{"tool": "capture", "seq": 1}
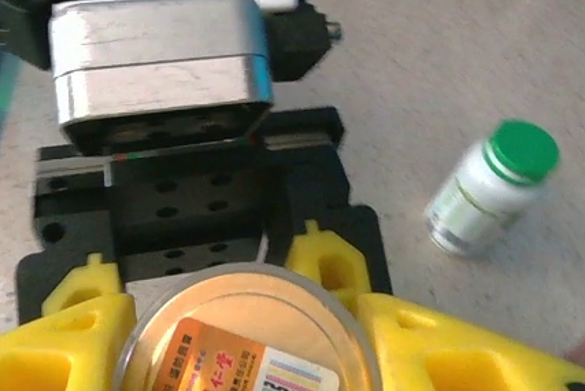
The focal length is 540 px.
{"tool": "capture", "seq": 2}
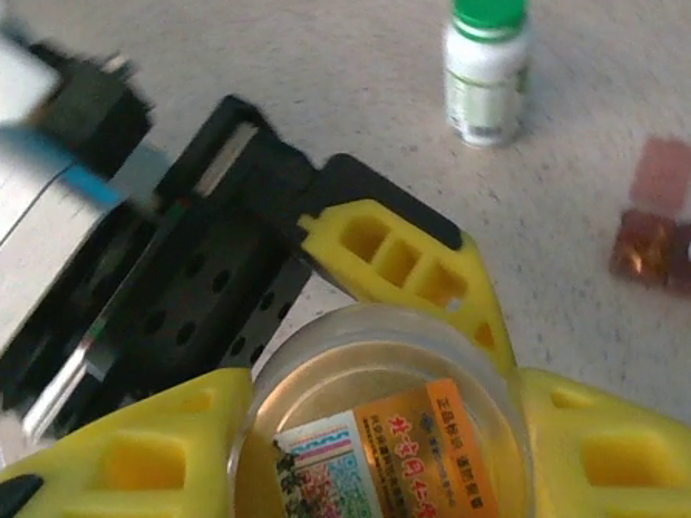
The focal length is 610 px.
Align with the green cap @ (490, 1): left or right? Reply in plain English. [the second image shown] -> Confirmed: right.
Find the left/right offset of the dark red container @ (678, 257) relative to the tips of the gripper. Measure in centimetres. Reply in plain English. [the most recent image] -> Approximately 15.6 centimeters to the right.
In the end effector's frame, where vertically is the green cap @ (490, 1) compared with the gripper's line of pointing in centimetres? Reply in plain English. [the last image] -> Jog 1.8 centimeters up.
